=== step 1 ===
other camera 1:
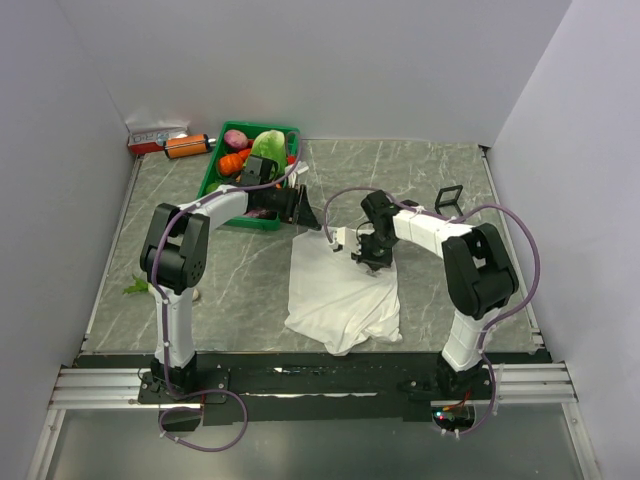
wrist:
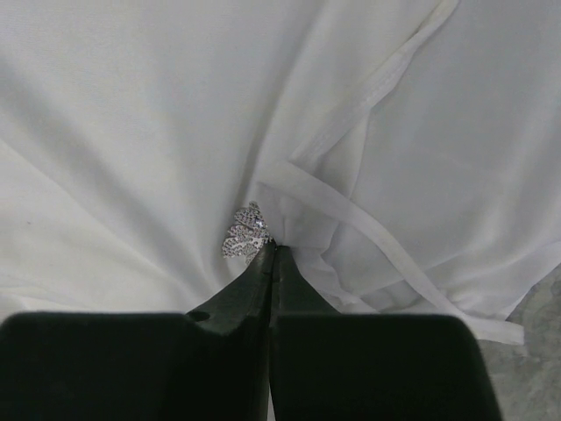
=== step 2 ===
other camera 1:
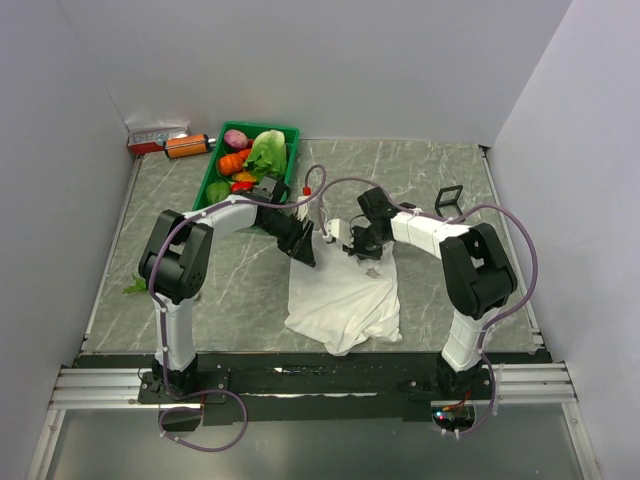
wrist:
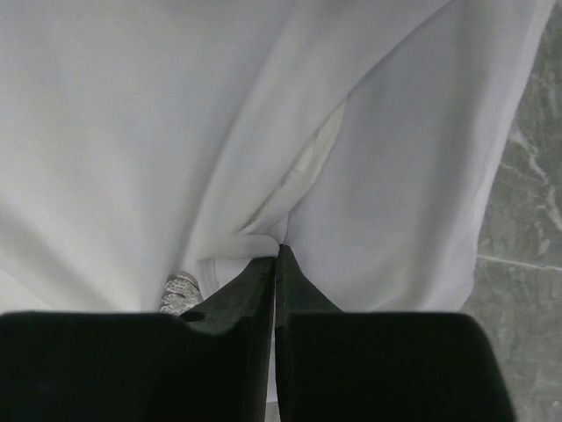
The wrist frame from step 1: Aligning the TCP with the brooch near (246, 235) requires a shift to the left.
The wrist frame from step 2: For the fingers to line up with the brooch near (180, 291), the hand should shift 4.5 cm left.
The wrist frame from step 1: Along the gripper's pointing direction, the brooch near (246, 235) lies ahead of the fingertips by 0.6 cm.
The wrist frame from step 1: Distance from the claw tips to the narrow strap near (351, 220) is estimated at 3.5 cm.
